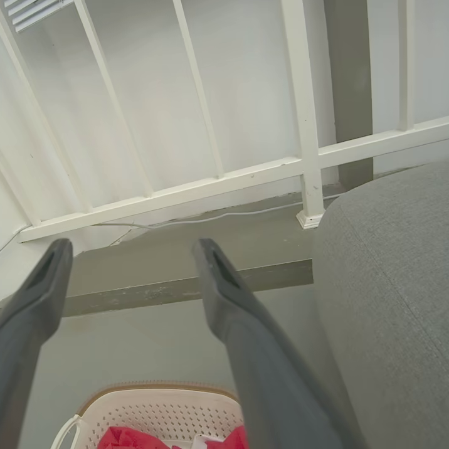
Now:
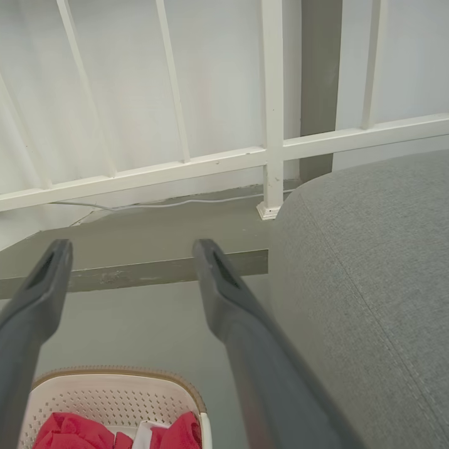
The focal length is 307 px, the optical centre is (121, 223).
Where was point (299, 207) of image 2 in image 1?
[340, 219]
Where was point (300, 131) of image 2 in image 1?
[336, 138]
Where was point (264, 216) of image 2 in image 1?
[305, 225]
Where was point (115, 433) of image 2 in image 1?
[170, 446]
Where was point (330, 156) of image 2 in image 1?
[370, 160]
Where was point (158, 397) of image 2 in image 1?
[211, 411]
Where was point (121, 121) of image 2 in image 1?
[154, 142]
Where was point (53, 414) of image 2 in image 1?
[110, 428]
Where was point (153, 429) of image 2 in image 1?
[208, 443]
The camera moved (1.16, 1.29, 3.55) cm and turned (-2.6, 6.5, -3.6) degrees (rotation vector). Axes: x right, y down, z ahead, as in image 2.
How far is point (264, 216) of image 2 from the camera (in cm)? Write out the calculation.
Same point in image 1: (305, 225)
Lens distortion: small
Corrected for the turn = (305, 225) rotated by (2.6, -6.5, 3.6) degrees = (260, 221)
Parallax in y = 221 - 216 = 5 px, too small to triangulate
Depth ≈ 79.3 cm
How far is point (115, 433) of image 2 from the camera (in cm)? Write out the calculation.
Same point in image 1: (170, 446)
Lens distortion: small
Corrected for the turn = (170, 446) rotated by (2.6, -6.5, 3.6) degrees = (121, 425)
Parallax in y = 425 - 433 = -8 px, too small to triangulate
Depth ≈ 48.3 cm
